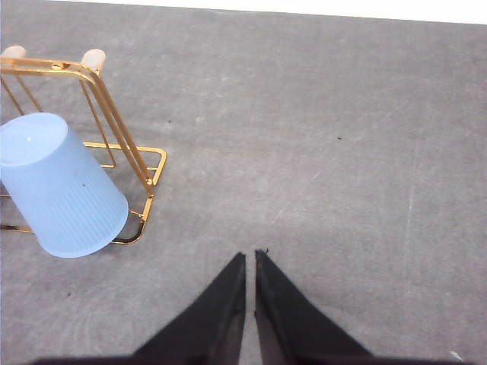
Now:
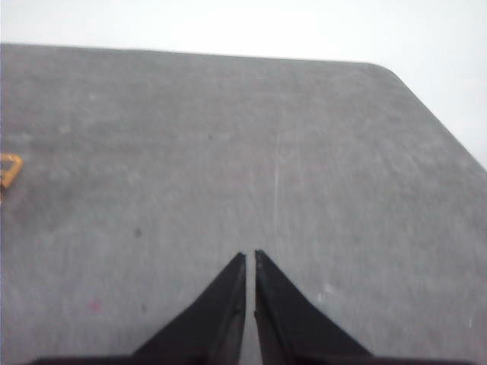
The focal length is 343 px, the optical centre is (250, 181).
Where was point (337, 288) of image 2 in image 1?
[464, 353]
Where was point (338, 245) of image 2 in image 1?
[474, 300]
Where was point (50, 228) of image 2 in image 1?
[192, 234]
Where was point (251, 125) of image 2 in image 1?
[387, 125]
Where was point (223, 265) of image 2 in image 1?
[346, 303]
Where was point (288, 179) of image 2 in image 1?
[424, 205]
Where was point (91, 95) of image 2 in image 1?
[223, 76]
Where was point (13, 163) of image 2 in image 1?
[159, 156]
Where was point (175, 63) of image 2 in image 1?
[306, 30]
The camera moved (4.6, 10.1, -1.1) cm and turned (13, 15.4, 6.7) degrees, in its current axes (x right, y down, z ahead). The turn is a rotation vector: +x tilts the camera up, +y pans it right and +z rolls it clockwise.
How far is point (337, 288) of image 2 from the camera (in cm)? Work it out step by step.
Same point in image 1: (464, 353)
Lens distortion: small
Without the rotation = (464, 353) rotated by (-13, -15.4, -6.7) degrees = (393, 409)
Shift in y = 409 - 288 = 121 px
Pixels from centre = 409 - 181 = 228 px
Depth = (focal length × move down - pixels from centre × move ahead) / shift = (343 × 10.1 - 228 × (-1.1)) / 121 = (3464.3 - (-250.8)) / 121 = 3715.1 / 121 = 30.7 cm
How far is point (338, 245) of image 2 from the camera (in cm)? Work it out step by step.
Same point in image 1: (474, 300)
Lens distortion: small
Without the rotation = (474, 300) rotated by (-13, -15.4, -6.7) degrees = (389, 351)
Shift in y = 351 - 245 = 106 px
Pixels from centre = 351 - 181 = 170 px
Depth = (focal length × move down - pixels from centre × move ahead) / shift = (343 × 10.1 - 170 × (-1.1)) / 106 = (3464.3 - (-187)) / 106 = 3651.3 / 106 = 34.4 cm
